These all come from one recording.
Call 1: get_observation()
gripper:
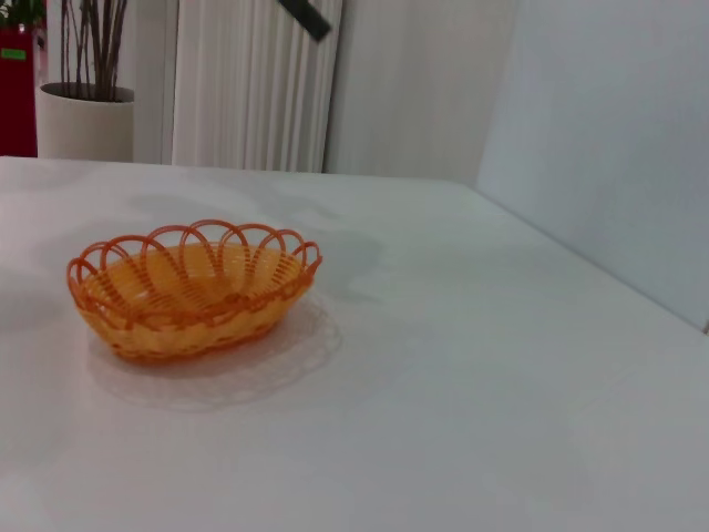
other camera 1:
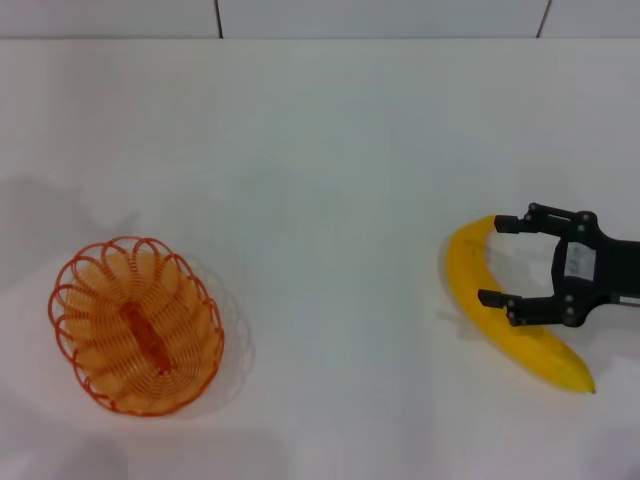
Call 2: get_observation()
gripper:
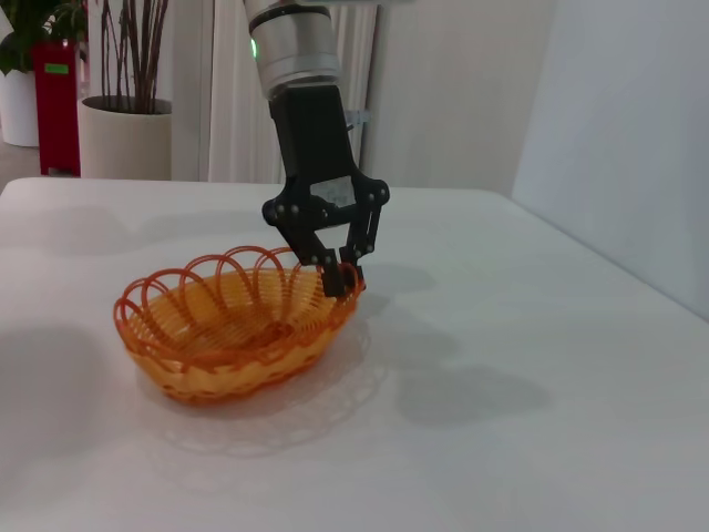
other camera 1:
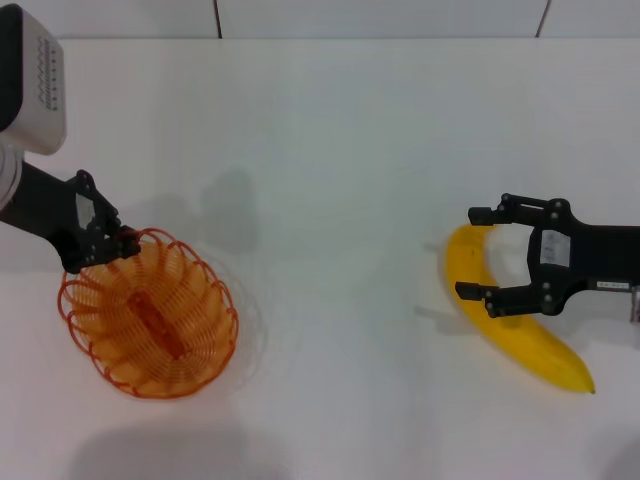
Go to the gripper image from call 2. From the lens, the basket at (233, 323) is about eighteen inches away.
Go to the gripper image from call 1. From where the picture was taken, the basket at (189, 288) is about nineteen inches away.
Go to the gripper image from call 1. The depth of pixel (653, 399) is seventeen inches.
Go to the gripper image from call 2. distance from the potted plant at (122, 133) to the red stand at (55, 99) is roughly thirty-four inches
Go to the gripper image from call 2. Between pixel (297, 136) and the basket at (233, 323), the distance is five inches.
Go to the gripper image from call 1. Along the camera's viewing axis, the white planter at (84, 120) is eighty-four inches out.
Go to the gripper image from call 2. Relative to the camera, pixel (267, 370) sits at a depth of fifteen inches.
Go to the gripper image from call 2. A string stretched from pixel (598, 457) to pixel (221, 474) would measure eight inches.
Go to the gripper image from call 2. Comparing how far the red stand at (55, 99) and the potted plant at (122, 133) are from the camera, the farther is the red stand.
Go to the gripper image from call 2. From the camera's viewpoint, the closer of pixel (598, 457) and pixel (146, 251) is pixel (598, 457).
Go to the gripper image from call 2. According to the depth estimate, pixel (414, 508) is thirteen inches from the camera.
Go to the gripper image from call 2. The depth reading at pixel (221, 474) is thirteen inches.
